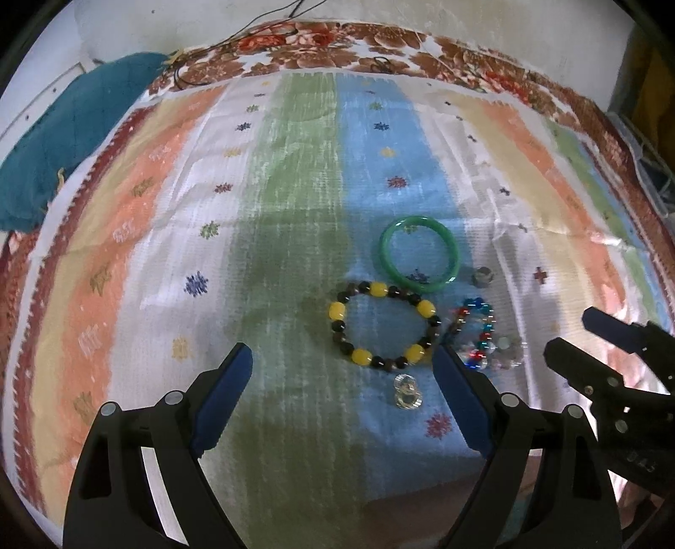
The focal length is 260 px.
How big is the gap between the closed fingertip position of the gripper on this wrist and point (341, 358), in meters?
0.05

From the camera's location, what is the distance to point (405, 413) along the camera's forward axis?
0.16 m

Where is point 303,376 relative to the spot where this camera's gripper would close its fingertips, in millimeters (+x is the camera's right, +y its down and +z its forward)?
(-27, 33, 40)

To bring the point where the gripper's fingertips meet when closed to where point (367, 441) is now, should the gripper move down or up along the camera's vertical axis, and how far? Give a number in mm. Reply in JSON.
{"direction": "down", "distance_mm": 75}

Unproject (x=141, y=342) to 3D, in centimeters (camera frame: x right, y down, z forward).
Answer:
(-16.8, 5.3, 16.5)

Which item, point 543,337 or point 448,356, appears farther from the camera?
point 543,337

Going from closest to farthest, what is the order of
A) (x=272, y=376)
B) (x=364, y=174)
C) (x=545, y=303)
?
(x=272, y=376)
(x=545, y=303)
(x=364, y=174)

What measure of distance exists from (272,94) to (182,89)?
29.0cm

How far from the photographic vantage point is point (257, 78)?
391mm

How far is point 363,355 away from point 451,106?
17.87 inches

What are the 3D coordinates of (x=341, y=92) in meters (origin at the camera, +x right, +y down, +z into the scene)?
(-0.001, -0.313, 0.354)

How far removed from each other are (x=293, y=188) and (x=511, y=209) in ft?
0.82

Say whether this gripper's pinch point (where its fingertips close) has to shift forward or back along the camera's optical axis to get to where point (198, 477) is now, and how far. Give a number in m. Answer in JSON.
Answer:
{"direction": "back", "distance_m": 0.089}

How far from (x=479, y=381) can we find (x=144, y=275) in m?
0.27

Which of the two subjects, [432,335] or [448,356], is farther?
[432,335]

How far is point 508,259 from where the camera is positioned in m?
0.22

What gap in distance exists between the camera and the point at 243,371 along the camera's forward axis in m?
0.10

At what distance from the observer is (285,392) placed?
0.16 meters

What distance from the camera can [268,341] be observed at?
0.18 meters

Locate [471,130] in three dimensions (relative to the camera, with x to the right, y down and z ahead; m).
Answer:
(0.208, -0.239, 0.330)

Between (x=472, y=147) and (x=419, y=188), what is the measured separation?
15.0 centimetres

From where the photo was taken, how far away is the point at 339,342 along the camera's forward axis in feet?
0.61

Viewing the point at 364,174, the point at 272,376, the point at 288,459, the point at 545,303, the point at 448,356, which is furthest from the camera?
the point at 364,174

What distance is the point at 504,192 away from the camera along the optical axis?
0.26m

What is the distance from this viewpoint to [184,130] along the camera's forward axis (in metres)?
0.30

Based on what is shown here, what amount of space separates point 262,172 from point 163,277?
0.497 ft

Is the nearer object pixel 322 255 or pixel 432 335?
pixel 432 335
